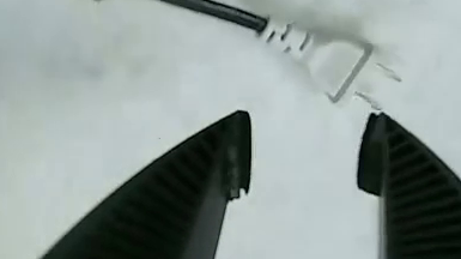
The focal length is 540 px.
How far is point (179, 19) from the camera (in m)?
0.174
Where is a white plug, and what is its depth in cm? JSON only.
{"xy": [343, 65], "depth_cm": 19.0}
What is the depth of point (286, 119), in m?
0.192
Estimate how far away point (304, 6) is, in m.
0.181
